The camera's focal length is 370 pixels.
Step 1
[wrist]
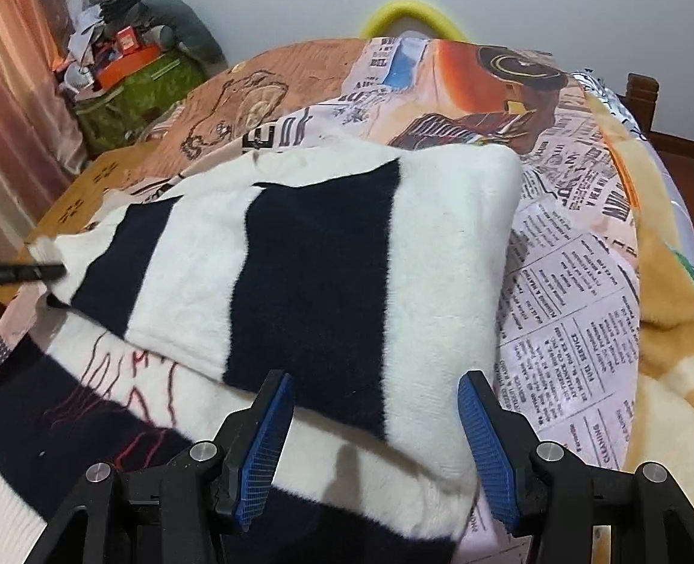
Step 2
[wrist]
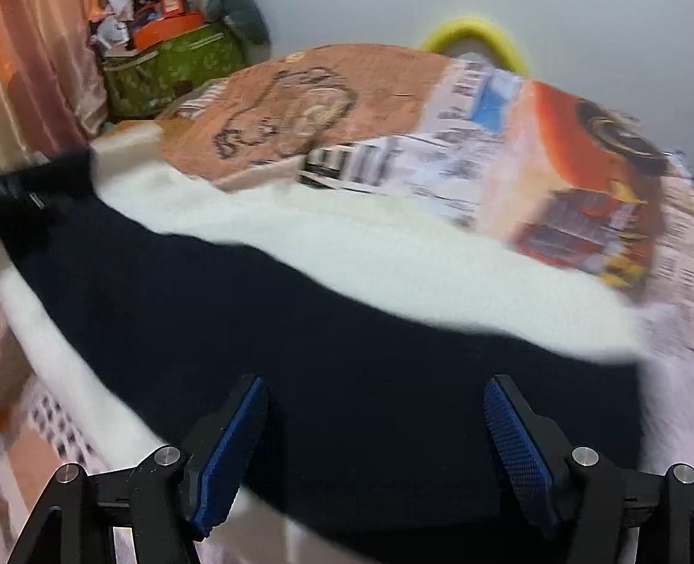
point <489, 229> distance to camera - 23 cm.
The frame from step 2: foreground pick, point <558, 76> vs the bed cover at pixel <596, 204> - The bed cover at pixel <596, 204>.
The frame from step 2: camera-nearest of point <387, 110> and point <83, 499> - Point <83, 499>.
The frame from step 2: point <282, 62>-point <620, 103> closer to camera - Point <282, 62>.
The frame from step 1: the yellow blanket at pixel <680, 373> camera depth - 14 cm.
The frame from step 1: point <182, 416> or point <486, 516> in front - Point <486, 516>.
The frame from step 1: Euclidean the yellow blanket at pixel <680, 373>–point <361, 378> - 18 cm.
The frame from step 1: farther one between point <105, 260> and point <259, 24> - Point <259, 24>.
